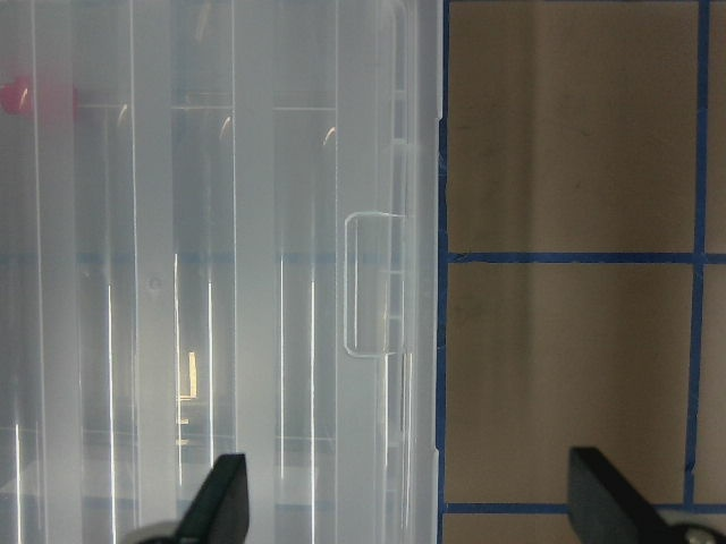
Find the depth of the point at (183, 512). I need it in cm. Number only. 45.1
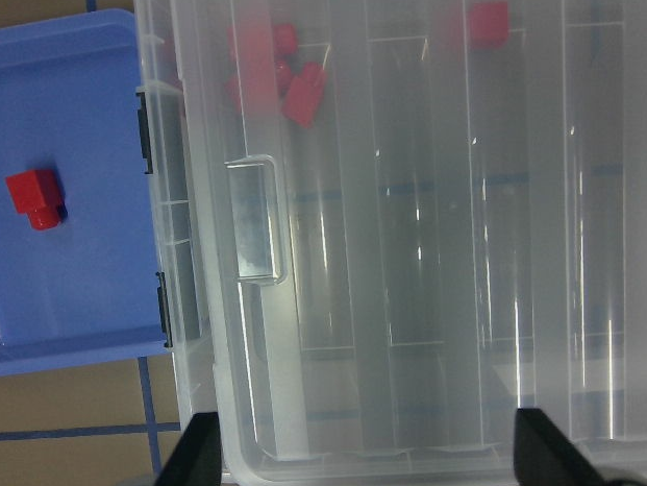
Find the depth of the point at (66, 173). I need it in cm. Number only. 49.4
